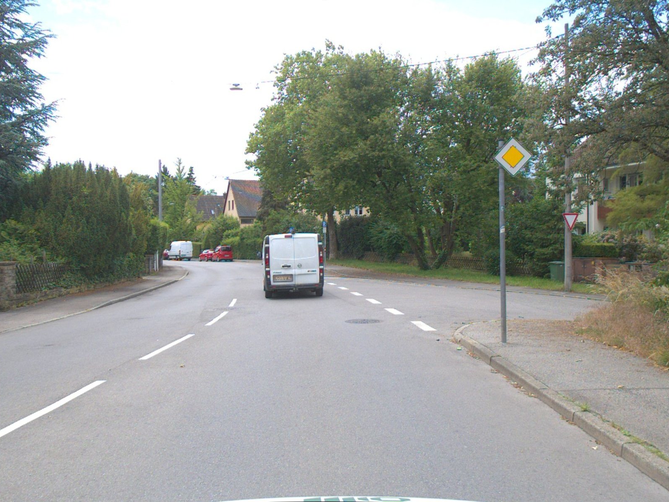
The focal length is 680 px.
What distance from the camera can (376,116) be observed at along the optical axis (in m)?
35.7

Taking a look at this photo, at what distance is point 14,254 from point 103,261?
4.39 meters

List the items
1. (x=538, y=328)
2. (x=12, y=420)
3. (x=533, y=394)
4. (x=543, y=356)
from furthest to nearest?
(x=538, y=328)
(x=543, y=356)
(x=533, y=394)
(x=12, y=420)

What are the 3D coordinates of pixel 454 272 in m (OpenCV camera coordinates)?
(6.51, 1.14, 36.73)

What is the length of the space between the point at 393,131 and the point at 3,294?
68.2 ft

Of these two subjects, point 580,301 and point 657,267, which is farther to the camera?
point 580,301

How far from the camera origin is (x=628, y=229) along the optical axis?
10587mm

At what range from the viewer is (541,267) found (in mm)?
35018

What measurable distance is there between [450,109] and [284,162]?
18.3 m

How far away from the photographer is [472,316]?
51.5 feet

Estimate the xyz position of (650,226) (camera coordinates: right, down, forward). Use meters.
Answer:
(4.83, -0.35, 10.40)

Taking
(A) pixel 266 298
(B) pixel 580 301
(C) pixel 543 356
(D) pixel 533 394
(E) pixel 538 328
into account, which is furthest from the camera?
(B) pixel 580 301

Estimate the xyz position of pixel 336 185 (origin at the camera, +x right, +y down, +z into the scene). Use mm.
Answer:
(101, -3250, 35175)

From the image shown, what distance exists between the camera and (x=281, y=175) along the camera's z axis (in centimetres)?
5686

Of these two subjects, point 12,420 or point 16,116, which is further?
point 16,116

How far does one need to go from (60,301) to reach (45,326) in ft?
18.4

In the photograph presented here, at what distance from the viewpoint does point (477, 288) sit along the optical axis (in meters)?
28.9

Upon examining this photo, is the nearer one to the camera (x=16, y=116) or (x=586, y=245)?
(x=16, y=116)

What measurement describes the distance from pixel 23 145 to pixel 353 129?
16944 millimetres

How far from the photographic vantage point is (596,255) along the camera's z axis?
3340cm

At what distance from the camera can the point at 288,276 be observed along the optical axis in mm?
20080

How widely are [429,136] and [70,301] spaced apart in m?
21.1

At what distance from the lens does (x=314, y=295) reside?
2163 centimetres
